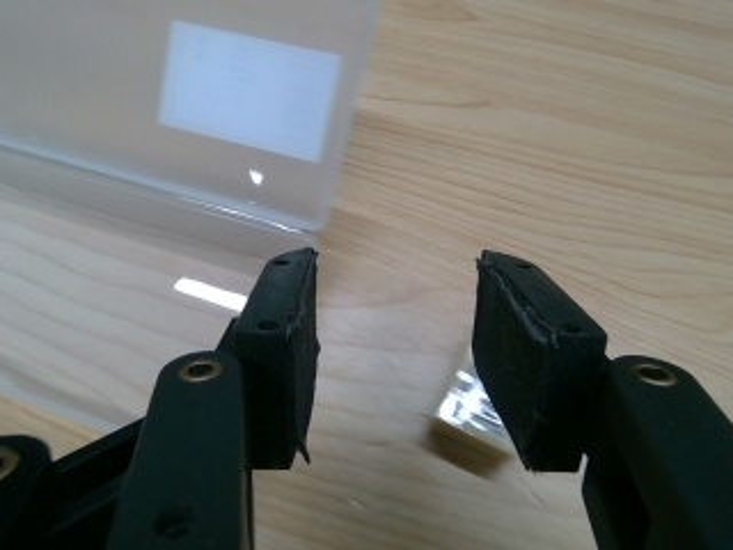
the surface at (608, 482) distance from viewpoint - 6.9 cm
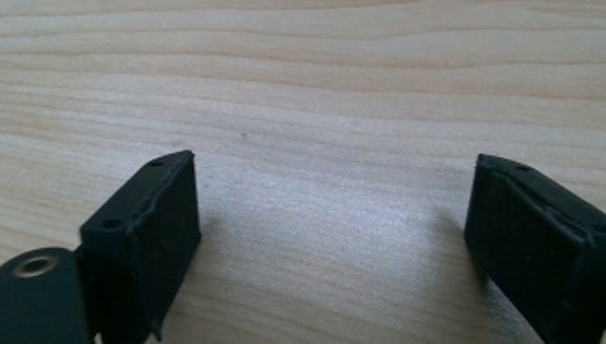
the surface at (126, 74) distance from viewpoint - 13.0 cm
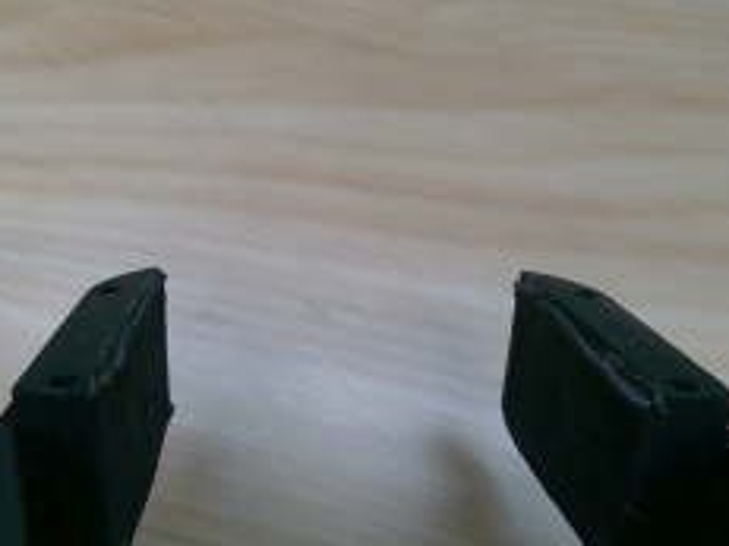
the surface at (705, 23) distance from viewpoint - 18.8 cm
